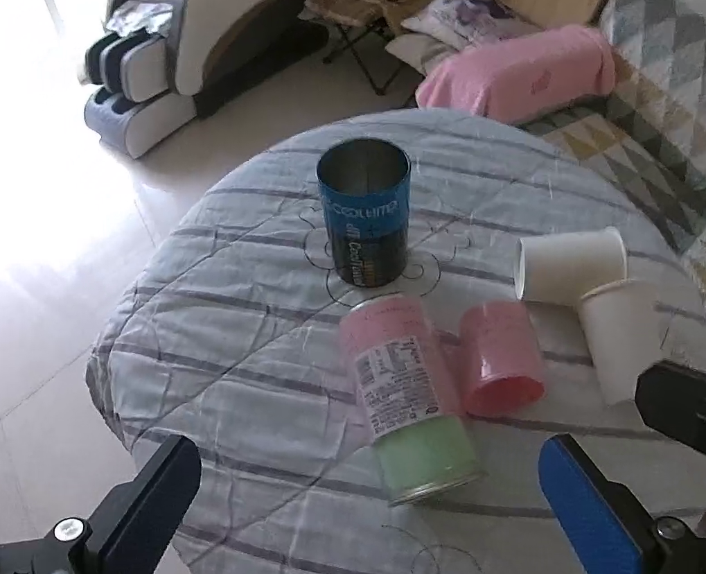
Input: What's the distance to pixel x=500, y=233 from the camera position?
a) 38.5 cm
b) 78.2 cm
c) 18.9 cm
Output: a)
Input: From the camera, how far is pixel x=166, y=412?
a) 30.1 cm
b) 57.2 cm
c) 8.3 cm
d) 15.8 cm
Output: a)
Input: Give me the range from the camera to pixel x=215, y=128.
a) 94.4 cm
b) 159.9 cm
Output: b)
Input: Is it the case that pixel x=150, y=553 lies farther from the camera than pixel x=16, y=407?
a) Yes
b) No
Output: b)
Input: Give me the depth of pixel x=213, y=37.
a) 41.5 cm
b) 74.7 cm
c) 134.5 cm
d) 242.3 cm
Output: c)
